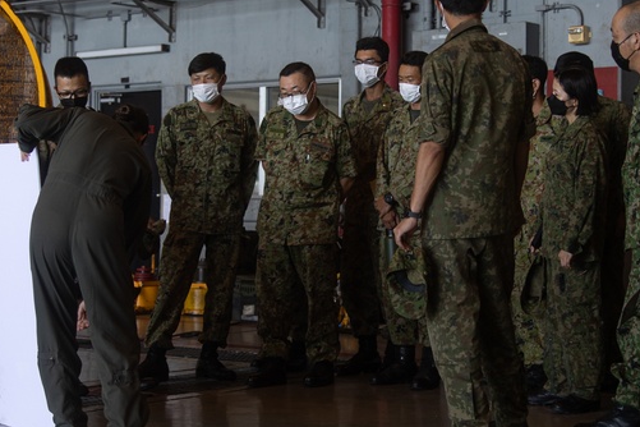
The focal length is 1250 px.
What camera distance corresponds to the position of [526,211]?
580 centimetres

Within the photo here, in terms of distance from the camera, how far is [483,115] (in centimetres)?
400

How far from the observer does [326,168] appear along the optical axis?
591 cm

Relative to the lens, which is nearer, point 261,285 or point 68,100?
point 68,100

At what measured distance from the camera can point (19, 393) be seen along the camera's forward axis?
4.80m

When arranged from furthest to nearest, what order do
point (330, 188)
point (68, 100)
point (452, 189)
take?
point (330, 188)
point (68, 100)
point (452, 189)

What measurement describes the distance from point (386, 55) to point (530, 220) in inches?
46.8

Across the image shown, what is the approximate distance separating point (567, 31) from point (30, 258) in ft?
17.4

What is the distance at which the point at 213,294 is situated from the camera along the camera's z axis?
615 cm

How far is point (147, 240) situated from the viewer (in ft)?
20.7

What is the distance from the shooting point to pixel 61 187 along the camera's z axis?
426cm

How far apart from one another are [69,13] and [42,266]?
827 cm

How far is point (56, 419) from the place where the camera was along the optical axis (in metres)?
4.35

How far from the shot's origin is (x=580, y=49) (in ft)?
28.6

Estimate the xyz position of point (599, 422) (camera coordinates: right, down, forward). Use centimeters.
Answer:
(98, 74, 434)

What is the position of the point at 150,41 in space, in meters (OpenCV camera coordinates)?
(-1.54, -1.56, 11.62)

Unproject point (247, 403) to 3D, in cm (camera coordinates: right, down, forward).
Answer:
(-31, 81, 537)

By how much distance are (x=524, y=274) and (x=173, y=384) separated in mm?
1740

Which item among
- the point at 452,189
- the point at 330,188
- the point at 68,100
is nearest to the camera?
the point at 452,189

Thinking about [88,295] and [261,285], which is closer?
[88,295]

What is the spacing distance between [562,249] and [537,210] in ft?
2.45

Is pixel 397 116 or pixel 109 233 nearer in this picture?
pixel 109 233

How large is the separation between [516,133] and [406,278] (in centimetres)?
60
